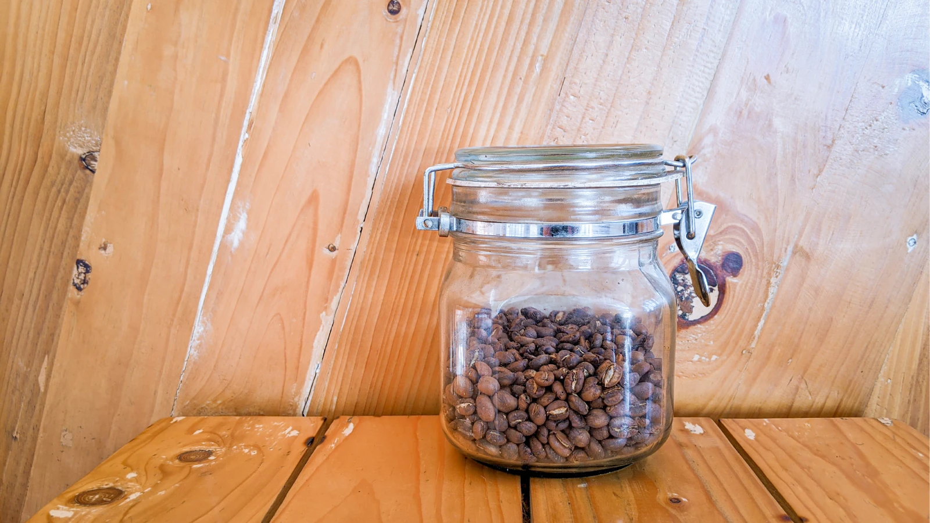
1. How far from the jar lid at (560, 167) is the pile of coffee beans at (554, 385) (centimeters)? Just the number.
9.1
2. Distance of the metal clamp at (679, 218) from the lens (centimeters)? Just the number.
37.4
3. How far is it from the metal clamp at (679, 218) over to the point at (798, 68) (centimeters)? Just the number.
11.8
